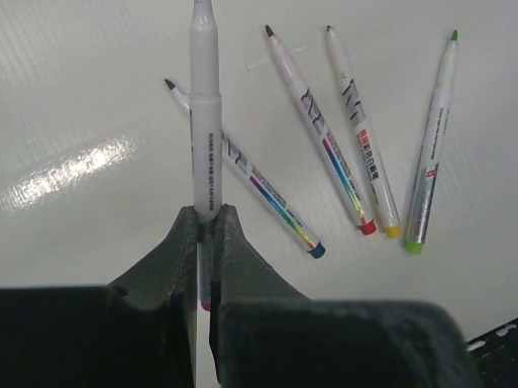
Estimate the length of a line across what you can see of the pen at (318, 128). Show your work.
Physical span ≈ 13.5 cm
Endpoints: (267, 25), (370, 233)
Span in pixels = √((370 - 267)² + (233 - 25)²) = 232 px
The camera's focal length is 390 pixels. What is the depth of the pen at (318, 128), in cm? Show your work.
Depth = focal length · physical span / span in pixels = 390 · 13.5 / 232 = 22.7 cm
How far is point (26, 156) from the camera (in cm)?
21.7
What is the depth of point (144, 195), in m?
0.224
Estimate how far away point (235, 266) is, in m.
0.088
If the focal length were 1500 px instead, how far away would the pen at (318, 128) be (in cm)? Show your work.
Depth = focal length · physical span / span in pixels = 1500 · 13.5 / 232 = 87.3 cm
